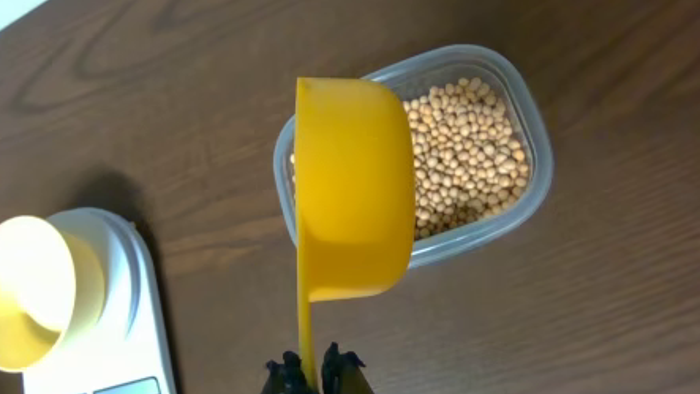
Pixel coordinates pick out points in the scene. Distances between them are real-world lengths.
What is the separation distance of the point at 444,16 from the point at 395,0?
0.043 meters

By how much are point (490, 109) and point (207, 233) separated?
9.54 inches

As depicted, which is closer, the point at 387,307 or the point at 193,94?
the point at 387,307

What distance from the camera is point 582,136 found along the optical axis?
35.5cm

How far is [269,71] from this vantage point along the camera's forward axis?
1.433 ft

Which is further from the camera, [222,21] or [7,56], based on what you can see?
[7,56]

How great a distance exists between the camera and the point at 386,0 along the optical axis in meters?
0.418

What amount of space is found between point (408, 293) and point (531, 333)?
0.083 metres

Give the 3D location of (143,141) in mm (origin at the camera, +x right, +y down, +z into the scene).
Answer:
(-193, -51, 462)

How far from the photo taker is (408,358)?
35.7 cm

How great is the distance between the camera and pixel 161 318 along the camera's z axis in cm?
40.7

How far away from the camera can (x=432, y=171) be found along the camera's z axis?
33.3cm

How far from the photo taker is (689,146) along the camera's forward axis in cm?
33.6

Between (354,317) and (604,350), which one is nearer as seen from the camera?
(604,350)

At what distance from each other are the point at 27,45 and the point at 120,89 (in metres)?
0.155

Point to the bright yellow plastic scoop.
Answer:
(351, 208)

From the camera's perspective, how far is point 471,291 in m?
0.355

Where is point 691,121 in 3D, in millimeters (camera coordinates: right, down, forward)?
(210, -46, 339)
